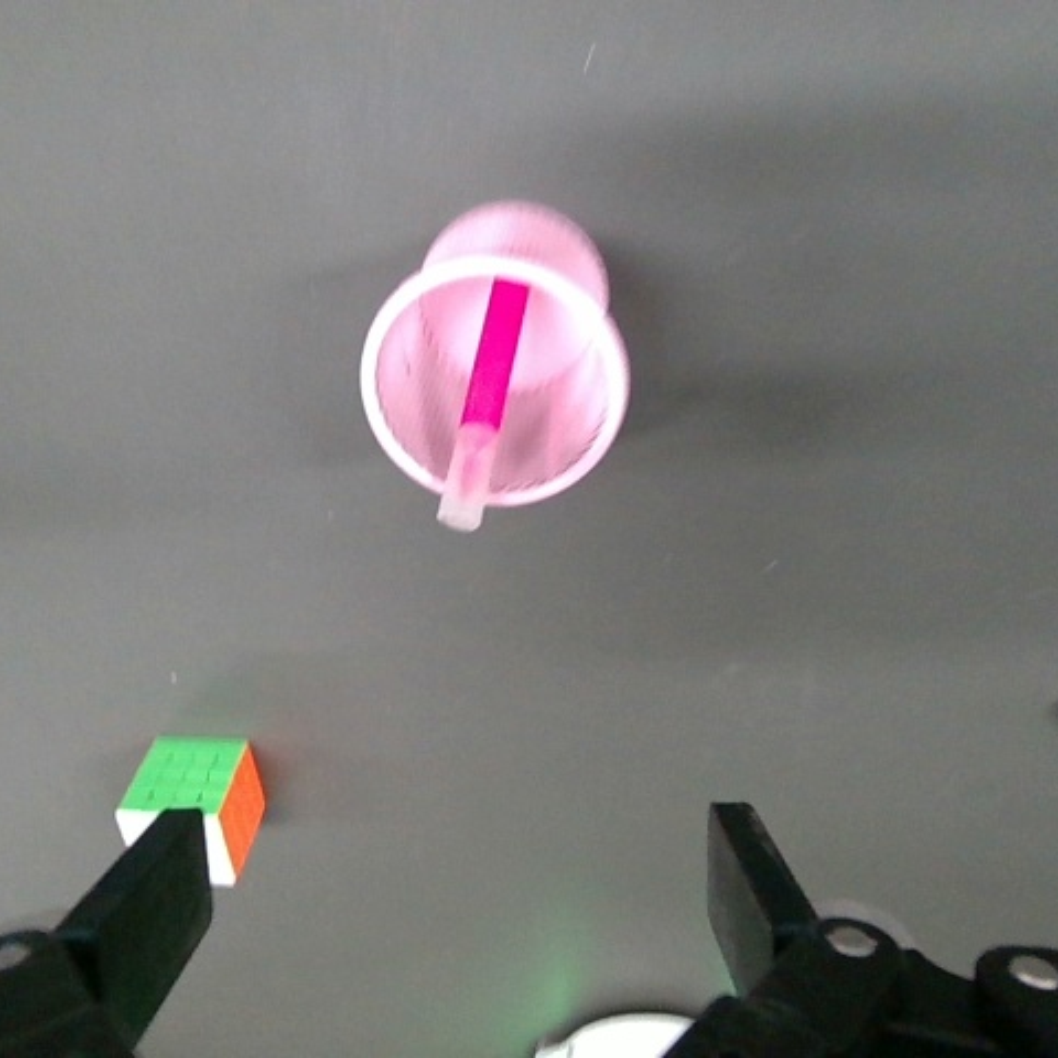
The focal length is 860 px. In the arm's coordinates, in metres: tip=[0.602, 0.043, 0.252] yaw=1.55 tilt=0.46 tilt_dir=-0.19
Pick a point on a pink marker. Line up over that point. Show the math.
Pink marker: pixel (488, 395)
Going straight down, the gripper lands at: (533, 407)
Error right in the picture ≈ -0.014 m
Error up in the picture ≈ 0.025 m
Picture right, in the arm's axes = (cos(yaw), sin(yaw)) = (cos(1.55), sin(1.55)) = (0.021, 1.000)
Picture up, in the arm's axes = (-sin(yaw), cos(yaw)) = (-1.000, 0.021)
Move = error right × picture right + error up × picture up = -0.014 × (0.021, 1.000) + 0.025 × (-1.000, 0.021) = (-0.025, -0.013) m
New position = tip + move = (0.602, 0.043) + (-0.025, -0.013) = (0.577, 0.030) m
Distance to move = √((-0.025)² + (-0.013)²) = 0.028 m
Lined up before the move (within 0.02 m)? 0.028 ≥ 0.02, so no
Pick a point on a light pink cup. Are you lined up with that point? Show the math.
Light pink cup: pixel (565, 406)
Going straight down, the gripper lands at: (533, 407)
Error right in the picture ≈ 0.013 m
Error up in the picture ≈ 0.003 m
Picture right, in the arm's axes = (cos(yaw), sin(yaw)) = (cos(1.55), sin(1.55)) = (0.021, 1.000)
Picture up, in the arm's axes = (-sin(yaw), cos(yaw)) = (-1.000, 0.021)
Move = error right × picture right + error up × picture up = 0.013 × (0.021, 1.000) + 0.003 × (-1.000, 0.021) = (-0.003, 0.013) m
New position = tip + move = (0.602, 0.043) + (-0.003, 0.013) = (0.599, 0.056) m
Distance to move = √((-0.003)² + 0.013²) = 0.013 m
Lined up (within 0.02 m)? 0.013 < 0.02, so yes
